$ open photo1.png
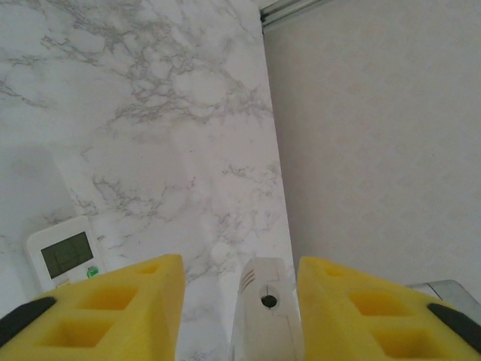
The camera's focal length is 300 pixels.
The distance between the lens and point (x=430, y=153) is 538mm.
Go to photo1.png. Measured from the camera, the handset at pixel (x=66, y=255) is 253mm away.
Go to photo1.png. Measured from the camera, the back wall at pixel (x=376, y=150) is 590mm away.
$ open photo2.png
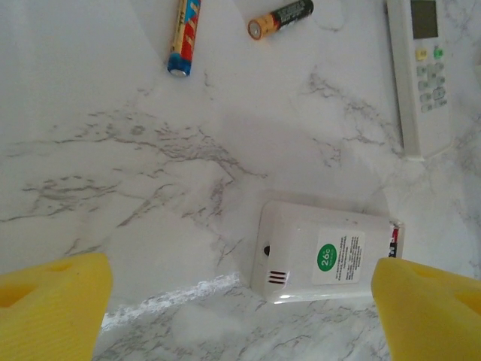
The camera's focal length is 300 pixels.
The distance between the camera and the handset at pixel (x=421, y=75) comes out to 214mm.
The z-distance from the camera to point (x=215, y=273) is 149mm.
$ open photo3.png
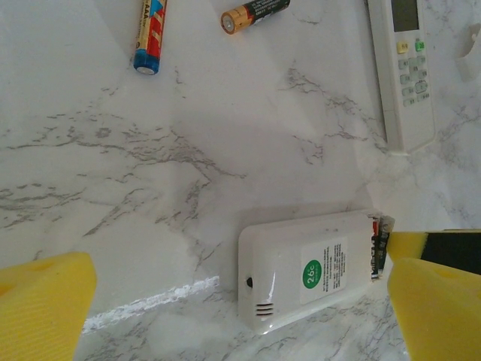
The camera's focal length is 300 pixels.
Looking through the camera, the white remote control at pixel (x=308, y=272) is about 160mm away.
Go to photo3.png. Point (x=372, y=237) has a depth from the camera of 194mm.
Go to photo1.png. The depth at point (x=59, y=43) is 281mm.
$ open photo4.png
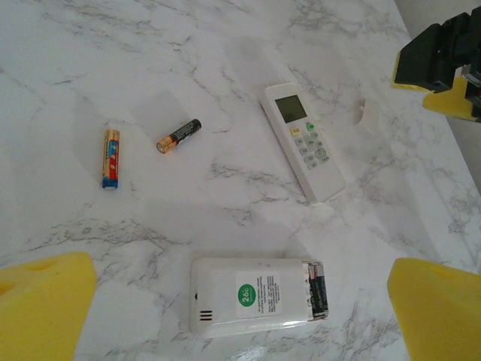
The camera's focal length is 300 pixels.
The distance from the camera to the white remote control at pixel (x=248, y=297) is 215mm.
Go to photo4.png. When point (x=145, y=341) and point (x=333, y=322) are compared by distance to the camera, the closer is point (x=145, y=341).
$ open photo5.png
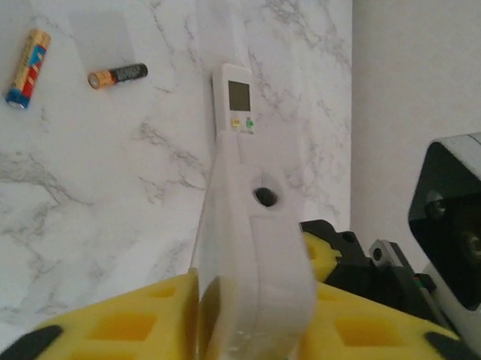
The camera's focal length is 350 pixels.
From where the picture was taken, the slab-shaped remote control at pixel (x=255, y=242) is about 60mm away.
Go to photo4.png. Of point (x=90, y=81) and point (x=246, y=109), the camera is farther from point (x=246, y=109).
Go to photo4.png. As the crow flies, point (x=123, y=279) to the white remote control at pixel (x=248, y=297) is 89mm.
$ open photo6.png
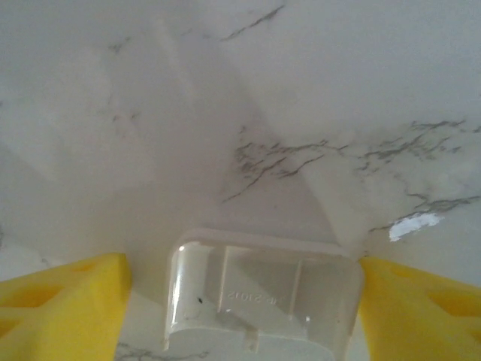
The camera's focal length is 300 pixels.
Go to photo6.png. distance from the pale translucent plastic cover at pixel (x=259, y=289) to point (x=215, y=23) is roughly 81mm
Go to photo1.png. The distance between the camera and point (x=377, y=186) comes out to 593mm.
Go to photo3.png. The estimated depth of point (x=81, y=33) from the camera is 112mm.
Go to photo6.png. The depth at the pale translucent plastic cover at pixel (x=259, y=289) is 95mm.
